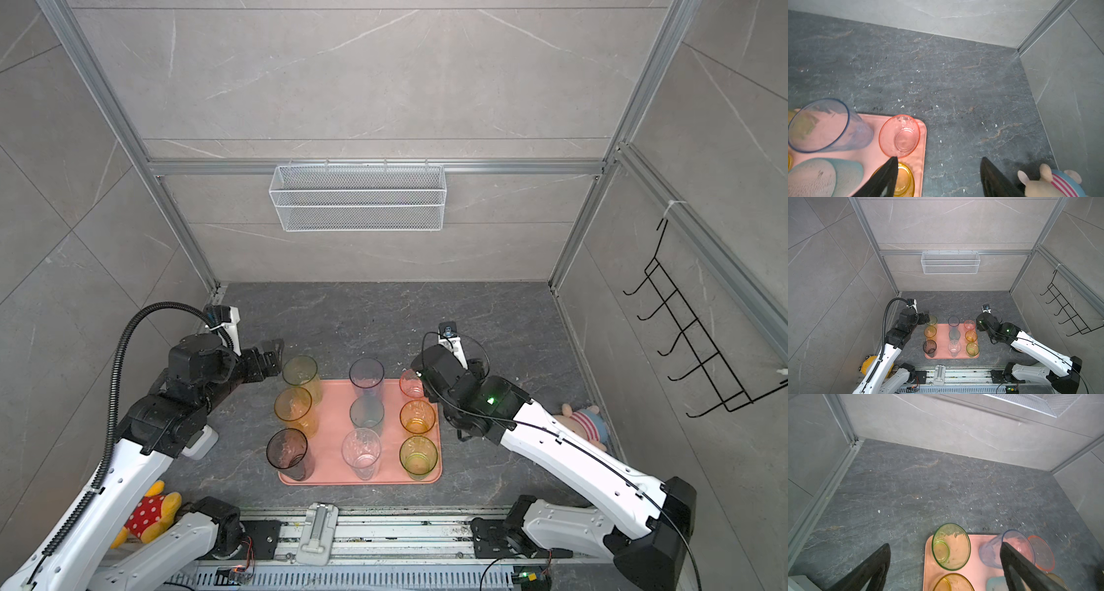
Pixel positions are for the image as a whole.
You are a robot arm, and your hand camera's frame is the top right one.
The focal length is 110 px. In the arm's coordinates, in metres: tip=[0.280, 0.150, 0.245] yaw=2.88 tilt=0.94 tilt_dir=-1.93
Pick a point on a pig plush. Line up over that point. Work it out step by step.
Pig plush: pixel (1049, 180)
Where the gripper would land: (926, 159)
Error right in the picture ≈ 0.305 m
Error up in the picture ≈ -0.046 m
Picture right, in the arm's axes = (cos(yaw), sin(yaw)) = (cos(2.88), sin(2.88)) = (-0.966, 0.259)
Picture up, in the arm's axes = (-sin(yaw), cos(yaw)) = (-0.259, -0.966)
Move = error right * picture right + error up * picture up = 0.305 * (-0.966, 0.259) + (-0.046) * (-0.259, -0.966) = (-0.283, 0.123) m
Target = tip + move = (0.280, 0.150) + (-0.283, 0.123) = (-0.003, 0.273) m
Length of the move = sqrt((-0.283)^2 + 0.123^2) = 0.309 m
Lined up to begin with (within 0.02 m)? 0.309 >= 0.02, so no
